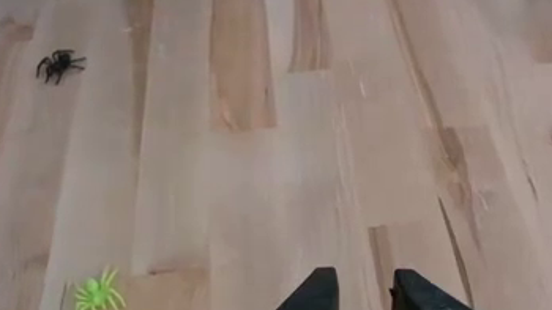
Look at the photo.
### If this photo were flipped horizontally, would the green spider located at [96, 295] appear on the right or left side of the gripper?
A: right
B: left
A

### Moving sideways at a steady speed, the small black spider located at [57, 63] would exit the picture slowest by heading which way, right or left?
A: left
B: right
B

